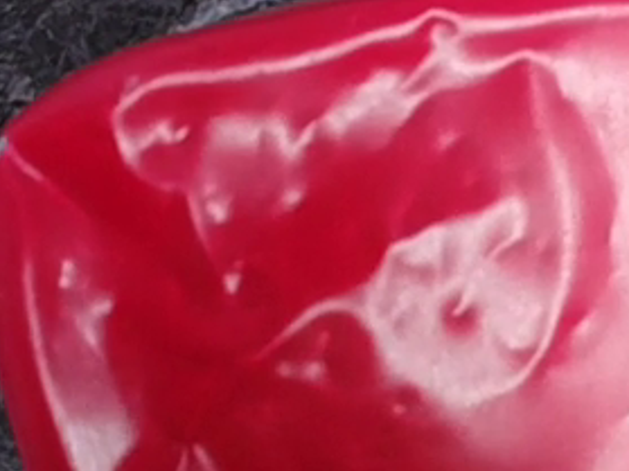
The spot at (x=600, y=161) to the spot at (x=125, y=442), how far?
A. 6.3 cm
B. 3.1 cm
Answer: A.
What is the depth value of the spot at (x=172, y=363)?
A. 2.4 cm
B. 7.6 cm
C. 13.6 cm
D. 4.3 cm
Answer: B.
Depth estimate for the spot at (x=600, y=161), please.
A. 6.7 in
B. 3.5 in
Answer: B.
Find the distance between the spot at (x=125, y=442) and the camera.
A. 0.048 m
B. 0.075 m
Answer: B.
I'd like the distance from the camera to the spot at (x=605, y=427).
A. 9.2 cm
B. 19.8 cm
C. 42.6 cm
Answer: A.
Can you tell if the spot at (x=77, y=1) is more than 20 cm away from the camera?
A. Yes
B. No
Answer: B.
